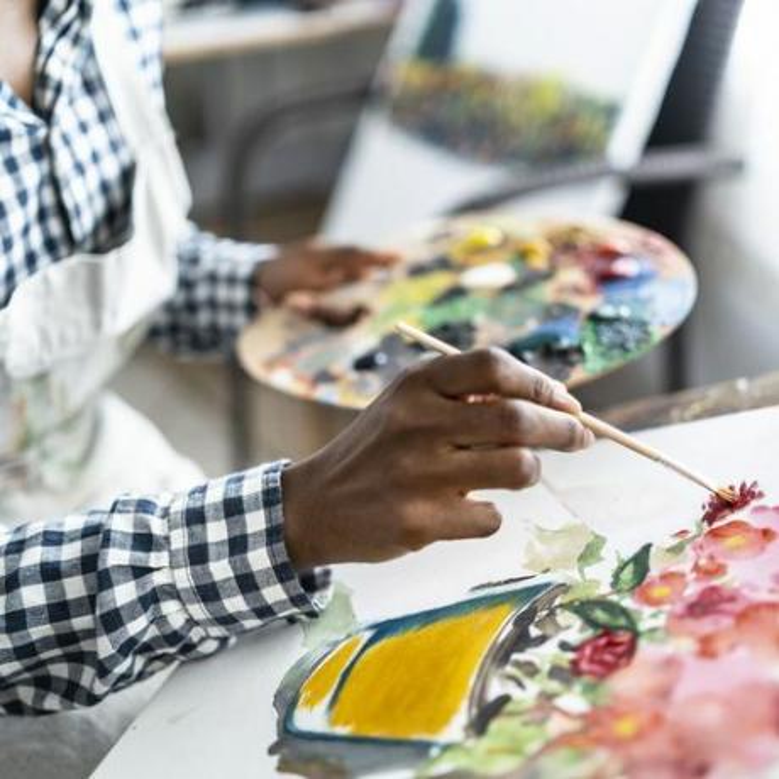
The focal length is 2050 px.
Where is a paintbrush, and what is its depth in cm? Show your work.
Pixel: (591, 424)
Opposite edges: (395, 325), (734, 498)
Size in the image = sqrt((734 - 395)**2 + (498 - 325)**2) = 381 px
Actual size ~ 22.4 cm
Distance = focal length * actual size / size in the image = 2050 * 22.4 / 381 = 120.5 cm
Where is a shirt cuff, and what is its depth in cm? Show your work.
Pixel: (237, 554)
Opposite edges: (212, 480), (263, 624)
Size in the image = sqrt((263 - 212)**2 + (624 - 480)**2) = 153 px
Actual size ~ 9.0 cm
Distance = focal length * actual size / size in the image = 2050 * 9.0 / 153 = 120.6 cm
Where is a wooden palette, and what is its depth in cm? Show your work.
Pixel: (486, 302)
Opposite edges: (239, 353), (690, 268)
Size in the image = sqrt((690 - 239)**2 + (353 - 268)**2) = 459 px
Actual size ~ 35.5 cm
Distance = focal length * actual size / size in the image = 2050 * 35.5 / 459 = 158.6 cm
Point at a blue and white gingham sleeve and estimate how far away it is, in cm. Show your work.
Pixel: (210, 295)
Opposite edges: (178, 354), (237, 243)
Size in the image = sqrt((237 - 178)**2 + (354 - 243)**2) = 126 px
Actual size ~ 10.6 cm
Distance = focal length * actual size / size in the image = 2050 * 10.6 / 126 = 172.5 cm
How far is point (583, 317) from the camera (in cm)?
152.3
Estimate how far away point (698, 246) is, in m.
2.056
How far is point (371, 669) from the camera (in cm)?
118.6
